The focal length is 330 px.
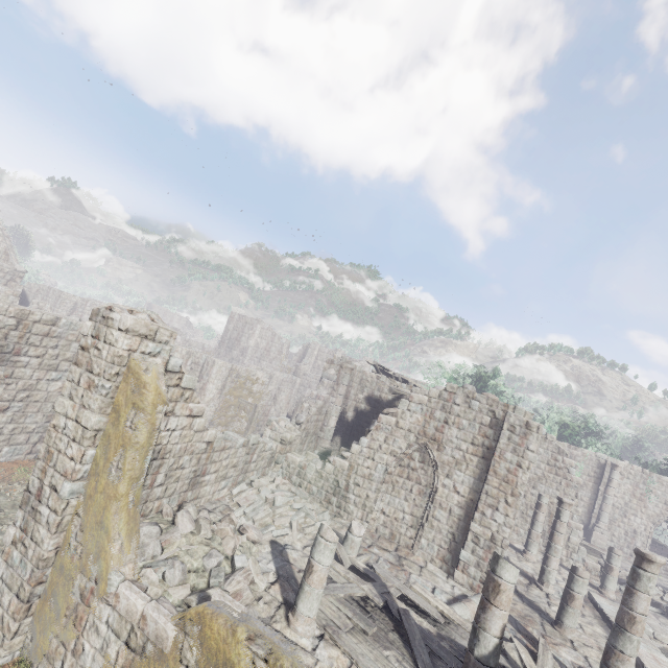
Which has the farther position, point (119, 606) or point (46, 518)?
point (46, 518)

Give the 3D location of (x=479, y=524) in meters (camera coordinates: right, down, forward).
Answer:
(5.43, 7.10, 12.45)

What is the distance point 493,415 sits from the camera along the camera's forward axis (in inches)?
535

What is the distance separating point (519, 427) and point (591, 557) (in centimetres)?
1377

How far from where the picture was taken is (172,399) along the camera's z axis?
9.21 metres

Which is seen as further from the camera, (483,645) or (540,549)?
(540,549)

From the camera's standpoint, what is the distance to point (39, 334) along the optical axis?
13.9 meters

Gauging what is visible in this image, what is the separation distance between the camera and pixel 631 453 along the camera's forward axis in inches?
2699

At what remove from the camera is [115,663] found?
599 cm

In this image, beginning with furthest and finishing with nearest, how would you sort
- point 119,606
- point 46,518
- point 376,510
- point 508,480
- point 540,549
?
point 540,549 > point 376,510 > point 508,480 > point 46,518 > point 119,606

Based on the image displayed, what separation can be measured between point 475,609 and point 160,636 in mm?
9277

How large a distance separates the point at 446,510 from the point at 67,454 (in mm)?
12654

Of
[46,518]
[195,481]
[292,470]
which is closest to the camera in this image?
[46,518]

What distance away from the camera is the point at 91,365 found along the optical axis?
745cm

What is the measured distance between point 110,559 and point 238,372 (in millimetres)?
19852

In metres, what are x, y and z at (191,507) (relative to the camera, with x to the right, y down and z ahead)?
(-4.23, 5.16, 9.91)

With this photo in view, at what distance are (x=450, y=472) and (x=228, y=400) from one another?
58.2ft

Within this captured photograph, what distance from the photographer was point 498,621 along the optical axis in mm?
6492

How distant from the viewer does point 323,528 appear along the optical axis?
802 centimetres

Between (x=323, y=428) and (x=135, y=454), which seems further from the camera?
(x=323, y=428)

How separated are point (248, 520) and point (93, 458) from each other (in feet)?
19.9

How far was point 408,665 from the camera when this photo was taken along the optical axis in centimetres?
750

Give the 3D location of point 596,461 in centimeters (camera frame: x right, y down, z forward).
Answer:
(2164, 1054, 2753)
